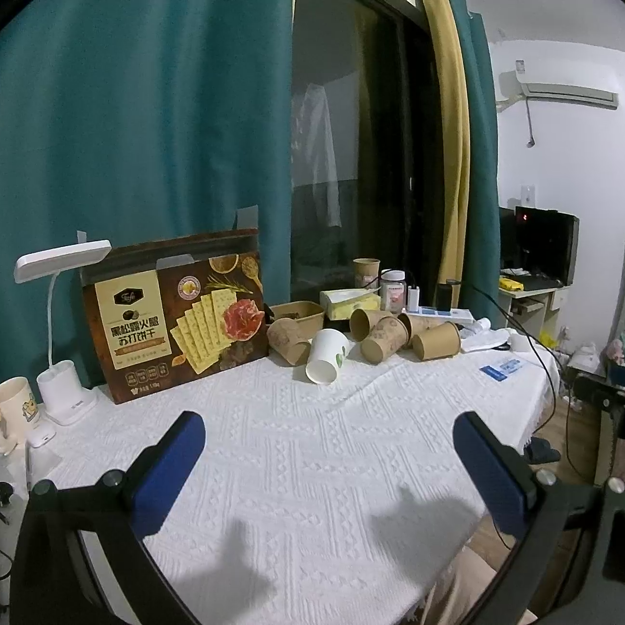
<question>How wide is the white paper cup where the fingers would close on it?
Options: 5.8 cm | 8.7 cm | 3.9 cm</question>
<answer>5.8 cm</answer>
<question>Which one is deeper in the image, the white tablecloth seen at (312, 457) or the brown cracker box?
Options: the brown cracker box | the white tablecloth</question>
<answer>the brown cracker box</answer>
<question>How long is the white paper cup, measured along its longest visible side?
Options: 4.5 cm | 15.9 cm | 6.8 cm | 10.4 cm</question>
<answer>10.4 cm</answer>
